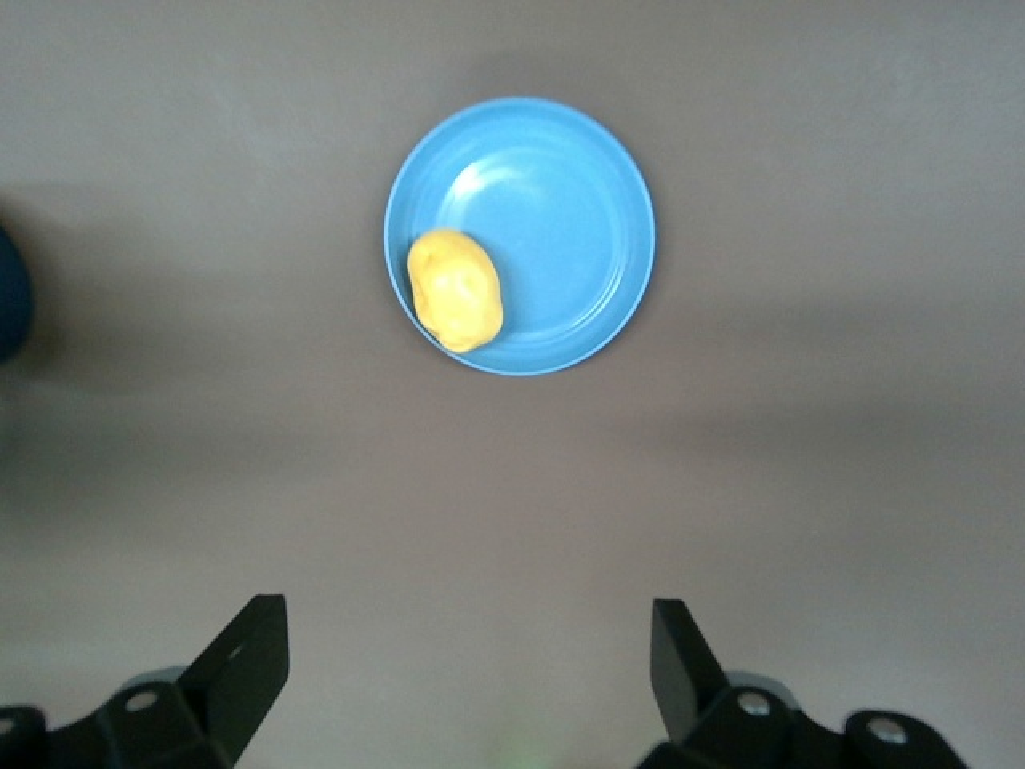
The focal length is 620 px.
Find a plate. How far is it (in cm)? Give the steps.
Pixel: (577, 193)
Endpoints: (519, 98), (519, 375)
Apparent size = 375 - 98 = 277 px
Physical size ≈ 20.0 cm
Depth = focal length × physical size / apparent size = 620 × 20.0 / 277 = 44.8 cm
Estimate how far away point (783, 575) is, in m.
0.543
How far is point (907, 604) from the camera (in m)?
0.543
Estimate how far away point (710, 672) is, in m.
0.115
